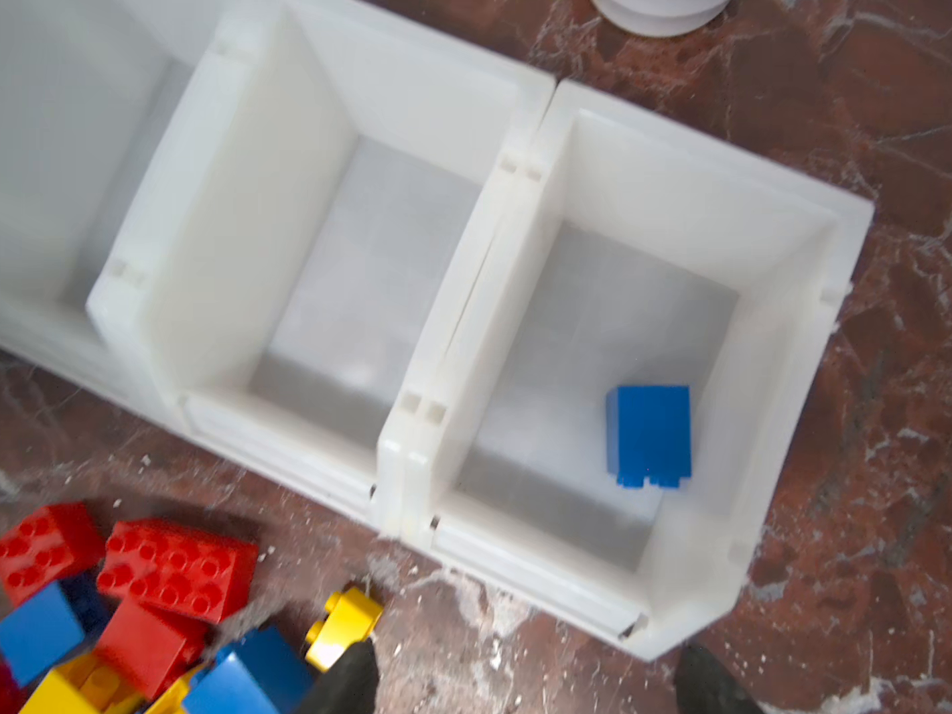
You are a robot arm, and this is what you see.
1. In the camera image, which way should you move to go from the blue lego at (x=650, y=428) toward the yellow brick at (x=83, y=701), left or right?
left
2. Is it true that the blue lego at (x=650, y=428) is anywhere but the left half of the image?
yes
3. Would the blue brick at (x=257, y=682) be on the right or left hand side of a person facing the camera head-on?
right
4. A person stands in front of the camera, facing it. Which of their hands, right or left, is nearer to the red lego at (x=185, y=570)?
right
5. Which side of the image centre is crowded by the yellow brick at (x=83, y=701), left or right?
left
